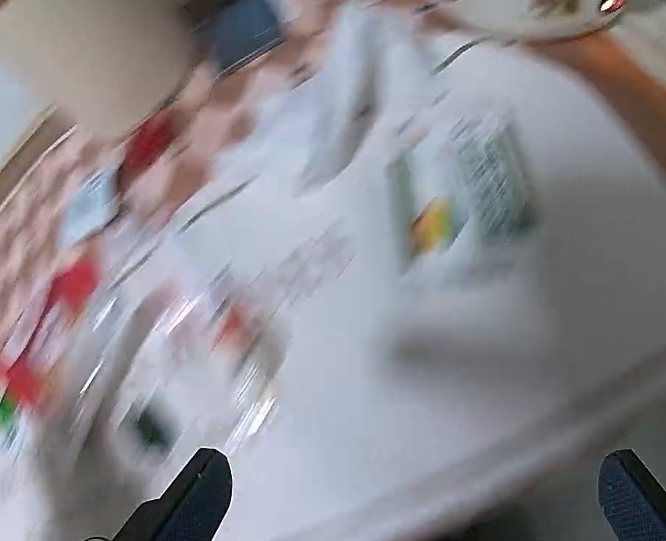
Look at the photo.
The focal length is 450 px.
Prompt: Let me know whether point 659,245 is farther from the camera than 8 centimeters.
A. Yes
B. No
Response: A.

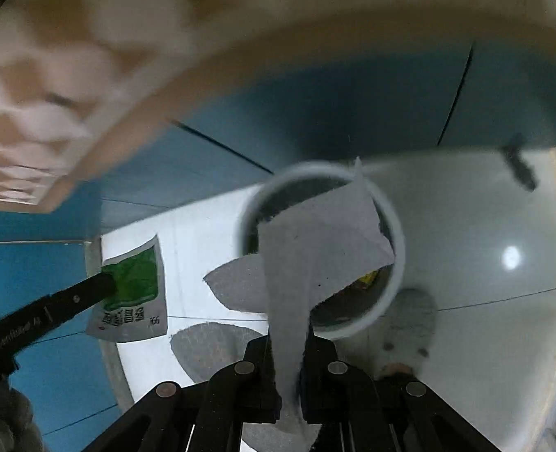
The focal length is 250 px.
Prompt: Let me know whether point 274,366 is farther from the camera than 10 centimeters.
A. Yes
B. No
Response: B.

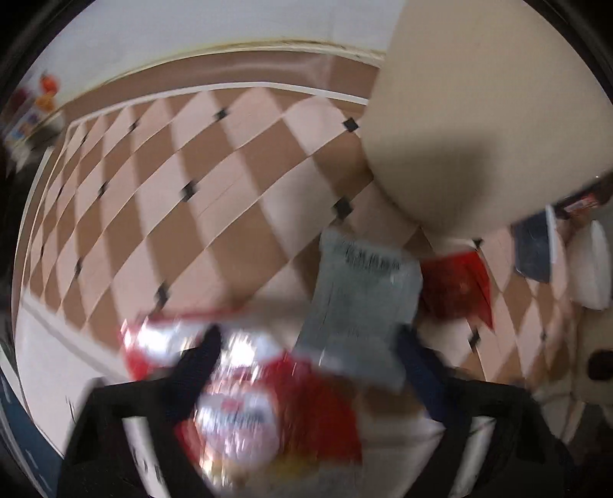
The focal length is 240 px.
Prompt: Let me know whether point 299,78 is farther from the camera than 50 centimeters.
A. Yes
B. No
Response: B.

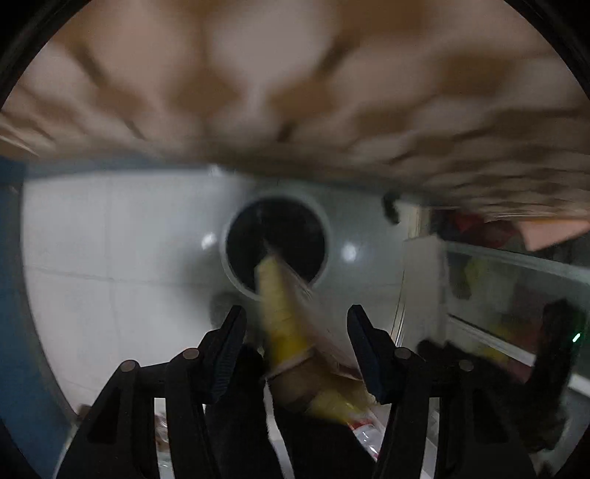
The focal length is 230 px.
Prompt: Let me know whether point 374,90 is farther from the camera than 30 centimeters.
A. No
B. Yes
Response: A.

